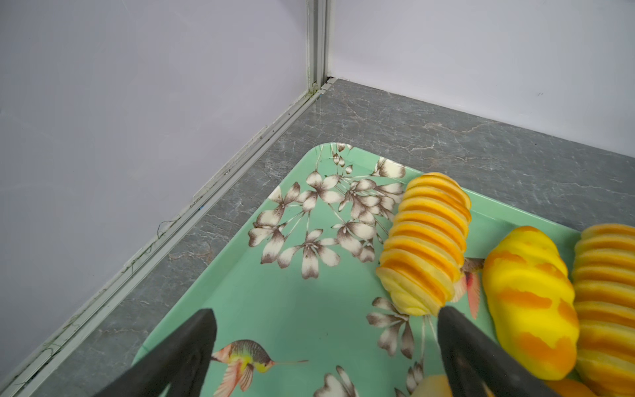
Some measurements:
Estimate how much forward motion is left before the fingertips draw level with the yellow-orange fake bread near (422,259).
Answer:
Around 77 millimeters.
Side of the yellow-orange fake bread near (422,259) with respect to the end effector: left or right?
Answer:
Right.
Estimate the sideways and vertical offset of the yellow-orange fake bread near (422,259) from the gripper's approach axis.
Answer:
83 millimeters right and 36 millimeters down.
